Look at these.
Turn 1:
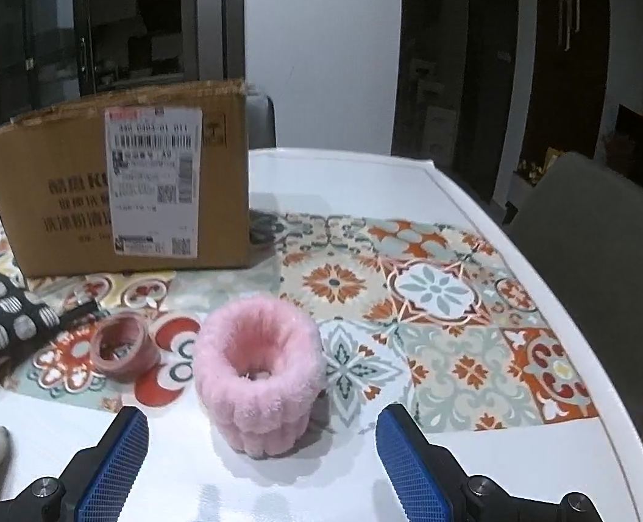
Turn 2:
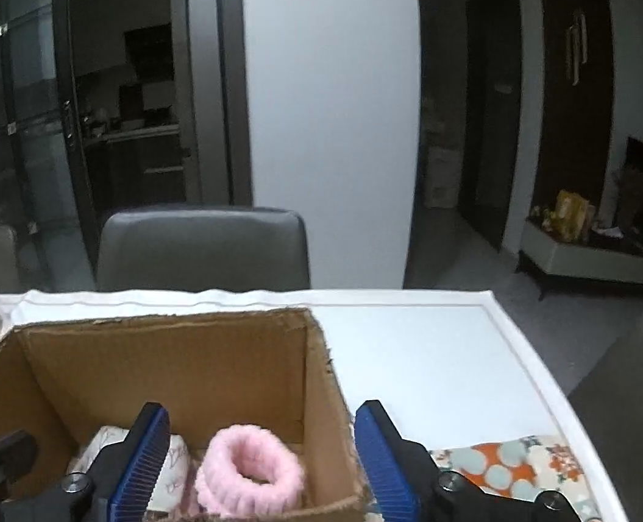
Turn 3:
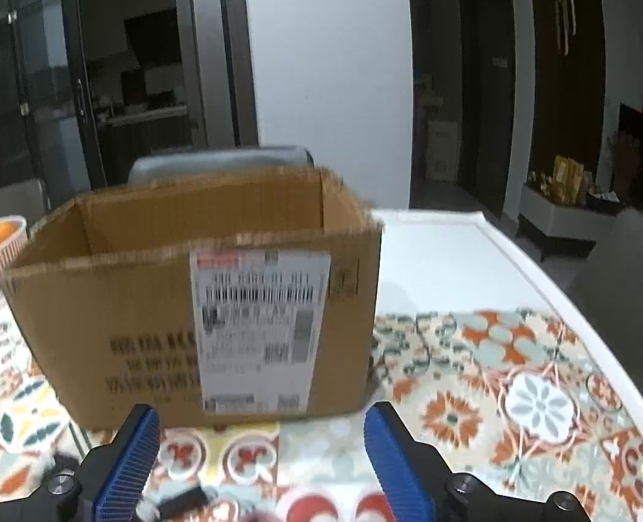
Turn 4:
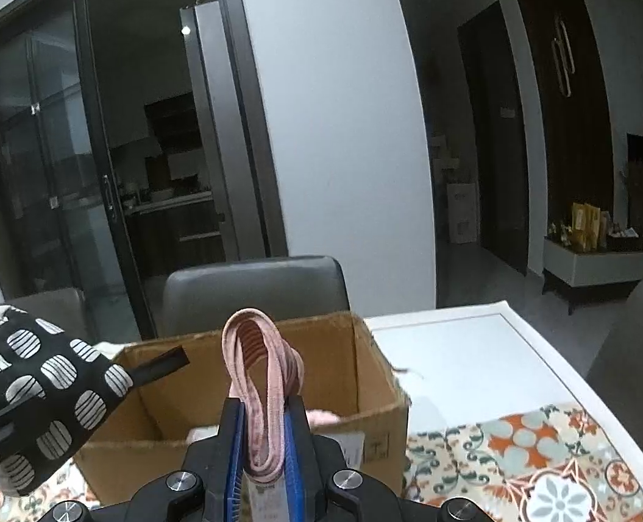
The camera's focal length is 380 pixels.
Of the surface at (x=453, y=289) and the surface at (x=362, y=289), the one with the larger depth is the surface at (x=453, y=289).
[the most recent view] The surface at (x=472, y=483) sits twenty-nine centimetres from the camera.
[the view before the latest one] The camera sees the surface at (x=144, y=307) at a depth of nineteen centimetres.
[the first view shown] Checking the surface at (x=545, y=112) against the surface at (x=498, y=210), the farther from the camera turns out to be the surface at (x=498, y=210).
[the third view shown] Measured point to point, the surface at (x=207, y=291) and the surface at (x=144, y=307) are four centimetres apart.
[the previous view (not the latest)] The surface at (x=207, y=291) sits nineteen centimetres from the camera.
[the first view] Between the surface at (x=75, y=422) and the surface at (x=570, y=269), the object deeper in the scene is the surface at (x=570, y=269).
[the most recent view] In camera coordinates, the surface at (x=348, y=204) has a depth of one hundred forty-one centimetres.
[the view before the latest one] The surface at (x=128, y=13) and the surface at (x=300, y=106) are two hundred seventy-two centimetres apart.
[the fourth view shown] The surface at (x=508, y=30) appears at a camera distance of two hundred seven centimetres.
